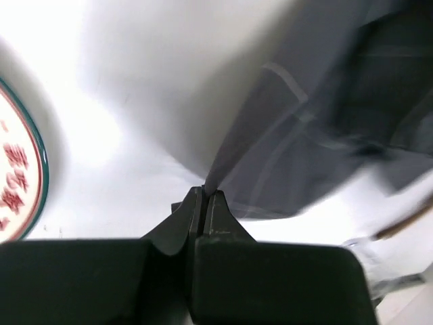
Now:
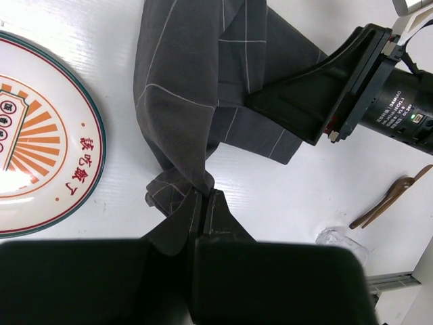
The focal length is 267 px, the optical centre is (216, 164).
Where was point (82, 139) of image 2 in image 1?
[7, 150]
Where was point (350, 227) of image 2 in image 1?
[373, 238]
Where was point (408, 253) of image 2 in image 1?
[422, 258]
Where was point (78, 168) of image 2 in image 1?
[8, 193]
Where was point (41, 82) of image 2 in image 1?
out of view
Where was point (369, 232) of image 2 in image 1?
[389, 244]
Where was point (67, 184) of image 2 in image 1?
out of view
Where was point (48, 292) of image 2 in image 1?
on the gripper
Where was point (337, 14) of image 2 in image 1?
out of view
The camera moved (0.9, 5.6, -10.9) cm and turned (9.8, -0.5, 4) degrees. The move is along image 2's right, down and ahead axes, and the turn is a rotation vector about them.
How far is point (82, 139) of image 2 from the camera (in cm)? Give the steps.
In image 1: (7, 150)
Lens distortion: small
Corrected for the turn = (7, 150) rotated by (-9.8, 0.5, -4) degrees = (10, 210)
Disparity in x = 10 - 82 = -72 px
Pixels from centre = 10 - 216 = -206 px
Depth = (focal length · move right - pixels from centre · move ahead) / disparity = (267 · 0.9 - (-206) · (-10.9)) / (-72) = (240.3 - 2245.4) / (-72) = -2005.1 / (-72) = 27.8 cm
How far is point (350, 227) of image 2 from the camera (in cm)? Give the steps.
In image 1: (373, 238)
Lens distortion: small
Corrected for the turn = (373, 238) rotated by (-9.8, 0.5, -4) degrees = (393, 278)
Disparity in y = 278 - 227 = 51 px
Pixels from centre = 278 - 164 = 114 px
Depth = (focal length · move down - pixels from centre · move ahead) / disparity = (267 · 5.6 - 114 · (-10.9)) / 51 = (1495.2 - (-1242.6)) / 51 = 2737.8 / 51 = 53.7 cm
